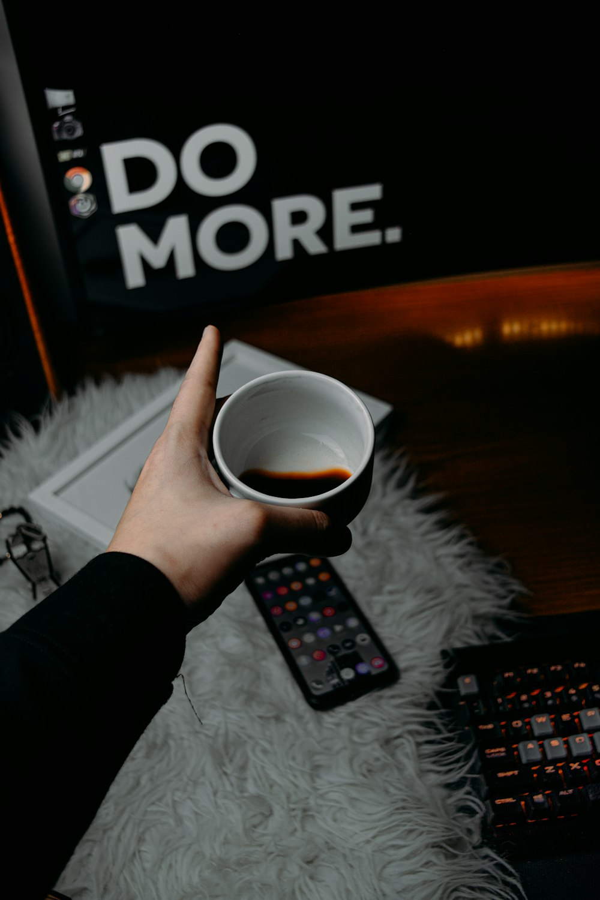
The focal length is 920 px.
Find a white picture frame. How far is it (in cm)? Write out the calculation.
Pixel: (131, 446)
Edges: (39, 507), (301, 367)
Apparent span = √((301 − 39)² + (507 − 367)²) = 297 px
Real span ≈ 21.9 cm
Distance from the camera = focal length × real span ÷ apparent span = 920 × 21.9 ÷ 297 = 67.8 cm
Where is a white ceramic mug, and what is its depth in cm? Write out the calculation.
Pixel: (297, 440)
Edges: (218, 415), (372, 467)
Apparent span = √((372 − 218)² + (467 − 415)²) = 163 px
Real span ≈ 8.8 cm
Distance from the camera = focal length × real span ÷ apparent span = 920 × 8.8 ÷ 163 = 49.7 cm
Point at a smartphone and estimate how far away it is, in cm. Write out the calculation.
Pixel: (321, 631)
Edges: (271, 563), (366, 692)
Apparent span = √((366 − 271)² + (692 − 563)²) = 160 px
Real span ≈ 10.4 cm
Distance from the camera = focal length × real span ÷ apparent span = 920 × 10.4 ÷ 160 = 59.8 cm
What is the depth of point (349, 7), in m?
0.642
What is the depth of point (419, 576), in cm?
62.6
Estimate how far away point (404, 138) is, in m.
0.720
